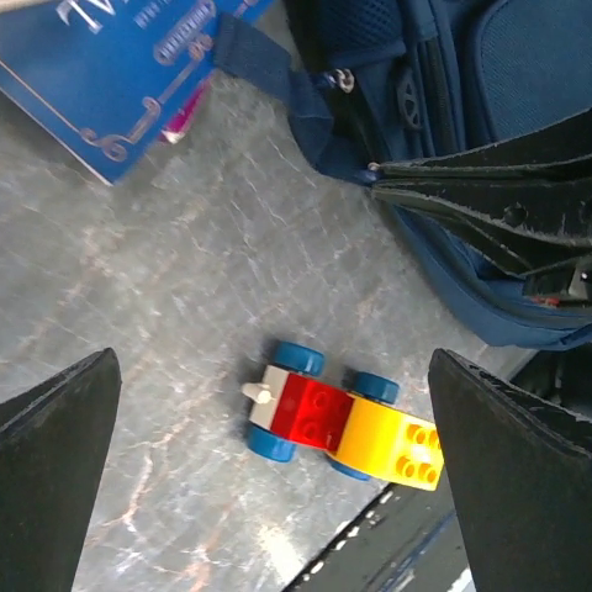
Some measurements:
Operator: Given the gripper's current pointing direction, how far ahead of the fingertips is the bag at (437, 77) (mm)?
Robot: 178 millimeters.
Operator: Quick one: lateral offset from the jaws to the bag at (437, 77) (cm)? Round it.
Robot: Should be 8 centimeters right.
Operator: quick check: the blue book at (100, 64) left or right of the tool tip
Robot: Should be left.
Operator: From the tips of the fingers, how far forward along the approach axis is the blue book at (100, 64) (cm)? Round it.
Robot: 12 centimeters from the fingertips.
